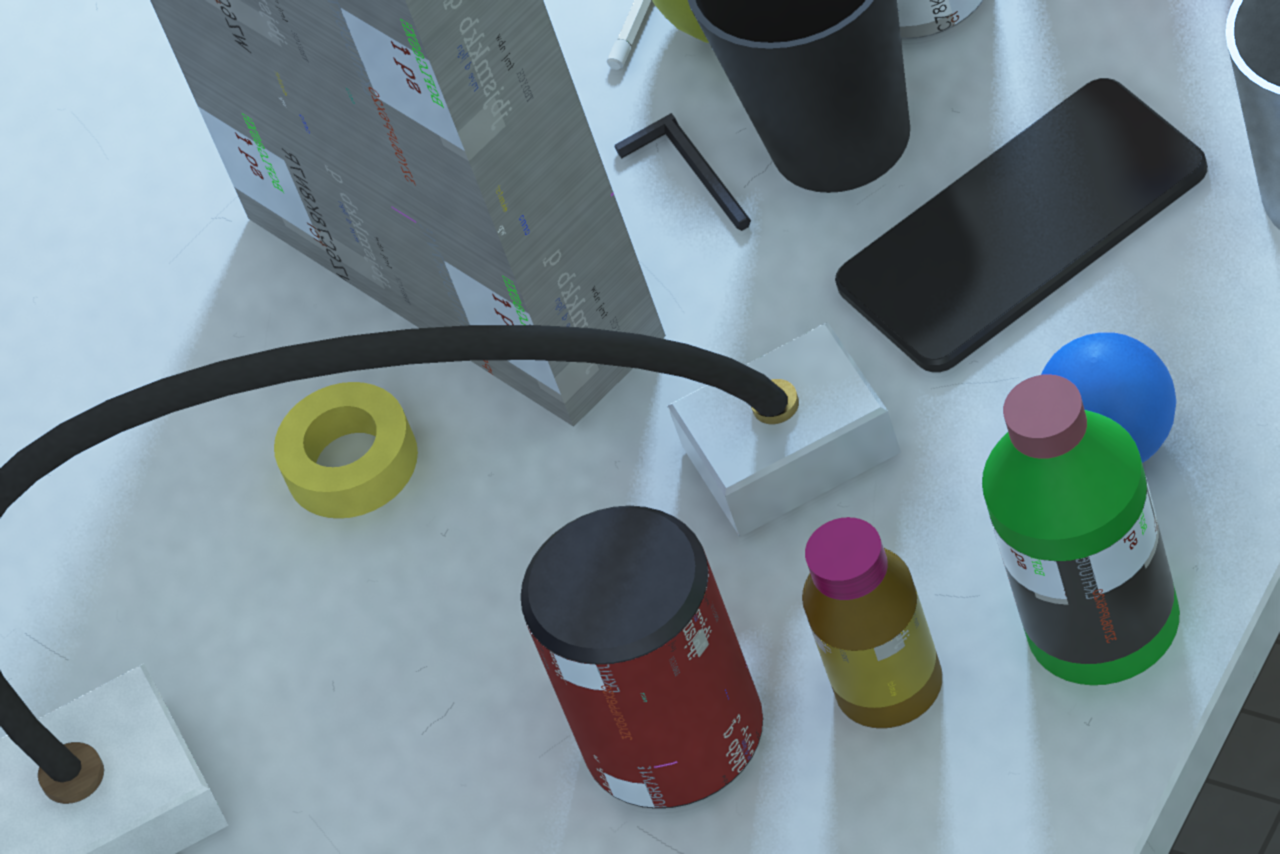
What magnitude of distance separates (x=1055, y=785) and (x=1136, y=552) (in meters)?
0.100

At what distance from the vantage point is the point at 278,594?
2.249 m

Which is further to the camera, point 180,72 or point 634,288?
point 180,72

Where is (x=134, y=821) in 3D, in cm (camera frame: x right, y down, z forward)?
(-20.2, 15.7, 215.7)

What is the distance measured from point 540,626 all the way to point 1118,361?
264 mm

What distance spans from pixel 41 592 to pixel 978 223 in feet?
1.391

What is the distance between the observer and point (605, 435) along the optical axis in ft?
7.417

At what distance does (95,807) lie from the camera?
216.5 centimetres

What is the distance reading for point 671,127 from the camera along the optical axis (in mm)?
2348

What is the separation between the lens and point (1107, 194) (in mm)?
2266

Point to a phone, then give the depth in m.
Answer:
(1020, 224), 2.267 m

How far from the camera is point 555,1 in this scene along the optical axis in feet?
7.931

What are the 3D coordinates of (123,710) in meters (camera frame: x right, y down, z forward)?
(-0.209, 0.115, 2.191)

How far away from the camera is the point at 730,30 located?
2.291m

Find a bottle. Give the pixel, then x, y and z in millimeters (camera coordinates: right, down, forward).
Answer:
(869, 626), at (89, 77, 2087)

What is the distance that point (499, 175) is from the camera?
84.64 inches

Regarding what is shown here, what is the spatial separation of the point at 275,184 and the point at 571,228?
0.177m

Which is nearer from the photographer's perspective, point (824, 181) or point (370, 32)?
point (370, 32)
